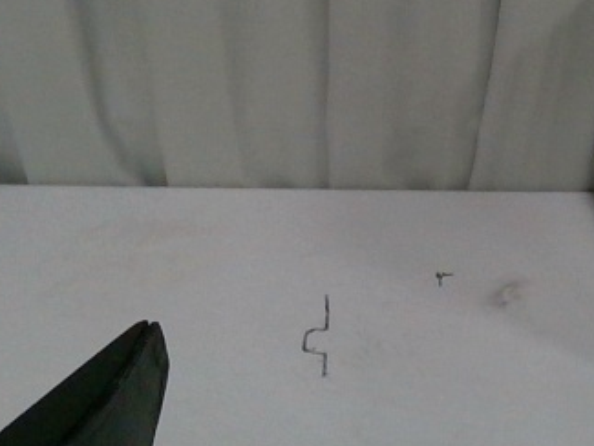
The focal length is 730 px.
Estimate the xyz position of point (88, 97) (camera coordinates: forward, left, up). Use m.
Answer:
(0.555, 0.153, 0.093)

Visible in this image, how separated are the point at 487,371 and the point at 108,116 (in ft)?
1.11

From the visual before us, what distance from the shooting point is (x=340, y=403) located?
1.383 ft

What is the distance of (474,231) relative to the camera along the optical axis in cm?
54.5

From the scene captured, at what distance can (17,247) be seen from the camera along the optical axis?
0.56m

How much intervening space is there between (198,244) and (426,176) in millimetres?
185

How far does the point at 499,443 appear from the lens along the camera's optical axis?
0.39 meters

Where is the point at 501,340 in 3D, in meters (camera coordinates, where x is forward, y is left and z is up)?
(0.453, -0.129, -0.074)

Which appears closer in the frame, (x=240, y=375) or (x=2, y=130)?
(x=240, y=375)

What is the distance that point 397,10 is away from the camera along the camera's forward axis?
0.48 m

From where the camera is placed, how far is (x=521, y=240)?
1.751ft

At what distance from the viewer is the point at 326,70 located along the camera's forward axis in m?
0.52

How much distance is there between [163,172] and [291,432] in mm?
272

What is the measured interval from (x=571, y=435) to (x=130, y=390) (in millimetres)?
357

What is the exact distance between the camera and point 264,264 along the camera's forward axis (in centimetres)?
52.8

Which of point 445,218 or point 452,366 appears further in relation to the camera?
point 445,218

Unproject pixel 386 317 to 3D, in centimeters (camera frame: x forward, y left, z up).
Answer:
(47.7, -5.9, -6.1)

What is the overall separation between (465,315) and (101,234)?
0.28 metres

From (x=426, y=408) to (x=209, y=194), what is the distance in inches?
10.59

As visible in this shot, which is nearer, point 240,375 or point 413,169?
point 240,375

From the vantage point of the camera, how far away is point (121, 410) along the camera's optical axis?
3.53 inches
